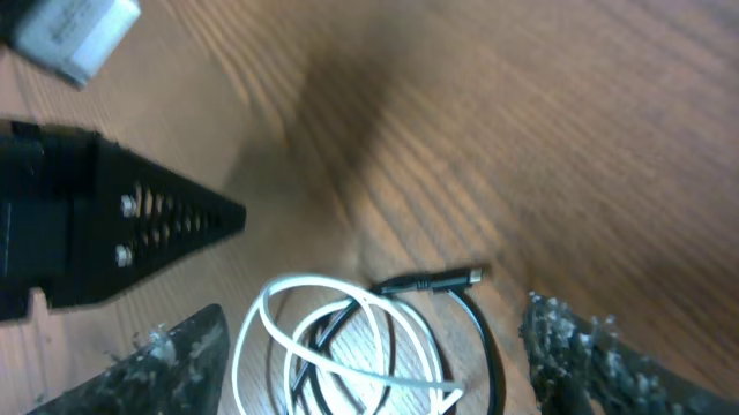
Do you think the surface at [465, 236] or the surface at [396, 142] is closer to the camera? the surface at [465, 236]
Give me the depth of the surface at [453, 297]. Answer in inches. about 7.9 inches
Can you tell how far the surface at [151, 307] is from the camera (inches)? about 10.6 inches
Estimate the true distance between the surface at [707, 187] and the surface at [453, 297]. Answer in inches. about 5.2 inches
When you look at this photo, can you tell me which of the two, the surface at [326, 259] or the surface at [565, 269], is positioned farther away from the camera that took it? the surface at [326, 259]
